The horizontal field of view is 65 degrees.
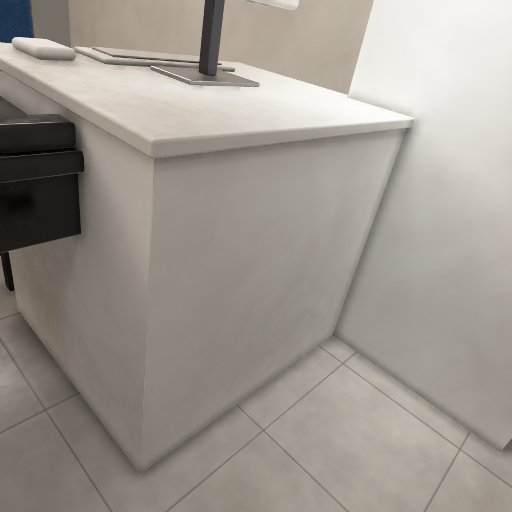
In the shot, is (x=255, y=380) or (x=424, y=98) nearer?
(x=424, y=98)

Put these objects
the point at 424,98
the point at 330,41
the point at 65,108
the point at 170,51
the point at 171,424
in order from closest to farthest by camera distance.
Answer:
the point at 65,108
the point at 171,424
the point at 424,98
the point at 330,41
the point at 170,51

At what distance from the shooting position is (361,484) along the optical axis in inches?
44.24

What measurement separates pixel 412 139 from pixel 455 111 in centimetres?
13.8

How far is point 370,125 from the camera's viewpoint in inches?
40.30

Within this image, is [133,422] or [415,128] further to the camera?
[415,128]

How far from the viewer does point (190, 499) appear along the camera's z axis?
3.317 ft

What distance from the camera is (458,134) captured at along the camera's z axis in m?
1.133

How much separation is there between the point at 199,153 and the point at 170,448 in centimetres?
82.7

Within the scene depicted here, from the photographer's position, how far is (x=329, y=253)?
125.0 cm

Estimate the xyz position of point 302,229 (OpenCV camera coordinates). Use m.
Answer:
(0.122, -0.069, 1.054)

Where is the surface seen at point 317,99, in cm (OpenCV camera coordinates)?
(18.1, -46.1, 118.3)

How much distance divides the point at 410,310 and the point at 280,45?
1.647 meters

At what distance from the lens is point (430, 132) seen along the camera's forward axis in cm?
118.2

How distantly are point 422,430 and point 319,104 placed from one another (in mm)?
1079

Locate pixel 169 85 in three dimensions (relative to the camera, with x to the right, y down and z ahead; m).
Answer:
(-0.208, -0.409, 0.965)

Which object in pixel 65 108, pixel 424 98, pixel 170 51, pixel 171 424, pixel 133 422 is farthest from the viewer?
pixel 170 51

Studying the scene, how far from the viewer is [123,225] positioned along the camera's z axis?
0.740m

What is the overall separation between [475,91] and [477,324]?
678 millimetres

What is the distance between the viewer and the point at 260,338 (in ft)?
3.870

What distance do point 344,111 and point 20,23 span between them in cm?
165.2

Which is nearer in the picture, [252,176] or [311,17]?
[252,176]

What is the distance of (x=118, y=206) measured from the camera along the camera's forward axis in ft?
2.406
